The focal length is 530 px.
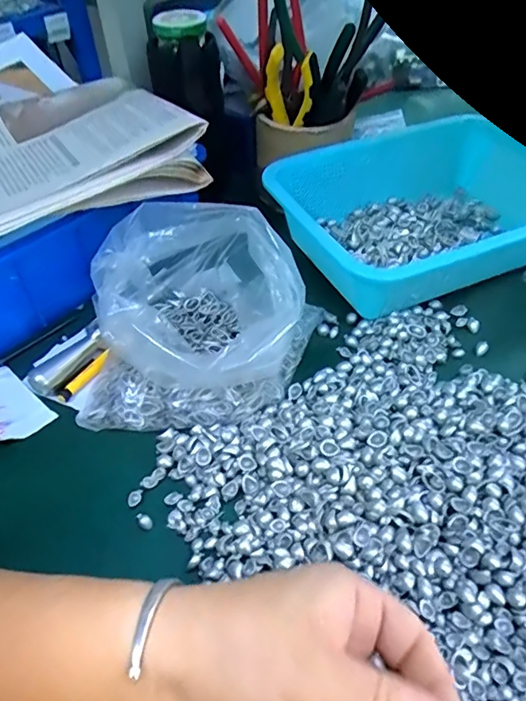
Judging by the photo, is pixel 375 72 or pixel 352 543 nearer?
pixel 352 543

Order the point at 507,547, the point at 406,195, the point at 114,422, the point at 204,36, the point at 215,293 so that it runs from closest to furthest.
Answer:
the point at 507,547 < the point at 114,422 < the point at 215,293 < the point at 204,36 < the point at 406,195

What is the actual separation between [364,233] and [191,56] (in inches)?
8.39

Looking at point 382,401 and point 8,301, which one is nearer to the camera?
point 382,401

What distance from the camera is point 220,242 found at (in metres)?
0.391

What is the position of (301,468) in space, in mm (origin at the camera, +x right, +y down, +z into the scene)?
(24, 73, 328)

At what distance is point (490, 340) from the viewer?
1.386ft

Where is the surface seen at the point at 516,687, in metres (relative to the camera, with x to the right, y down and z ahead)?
(0.121, 0.161, 0.253)

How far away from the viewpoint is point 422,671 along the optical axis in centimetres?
19.9

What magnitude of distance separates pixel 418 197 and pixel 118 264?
0.330m

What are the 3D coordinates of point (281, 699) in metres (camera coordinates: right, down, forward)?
(0.006, 0.118, 0.179)

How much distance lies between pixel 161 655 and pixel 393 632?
0.090m

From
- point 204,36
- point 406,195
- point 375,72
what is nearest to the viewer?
point 204,36

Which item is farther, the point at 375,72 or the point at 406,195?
the point at 375,72

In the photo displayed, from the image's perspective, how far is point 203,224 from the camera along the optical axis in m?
0.392

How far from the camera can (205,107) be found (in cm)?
47.0

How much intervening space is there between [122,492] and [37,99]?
1.178 feet

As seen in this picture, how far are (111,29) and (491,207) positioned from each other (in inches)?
15.74

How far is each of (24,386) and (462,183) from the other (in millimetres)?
470

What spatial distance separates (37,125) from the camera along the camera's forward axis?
46.4 cm

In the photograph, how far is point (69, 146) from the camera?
1.290ft

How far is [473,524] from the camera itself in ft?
0.994

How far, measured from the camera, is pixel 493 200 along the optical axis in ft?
1.775
